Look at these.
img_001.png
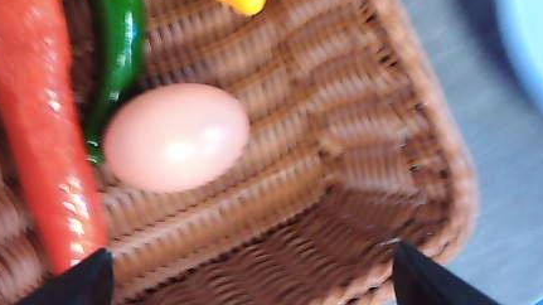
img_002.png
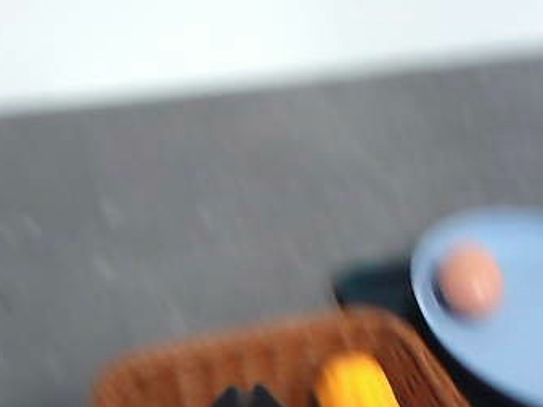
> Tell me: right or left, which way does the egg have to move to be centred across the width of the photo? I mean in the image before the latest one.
right
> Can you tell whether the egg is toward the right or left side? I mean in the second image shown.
right
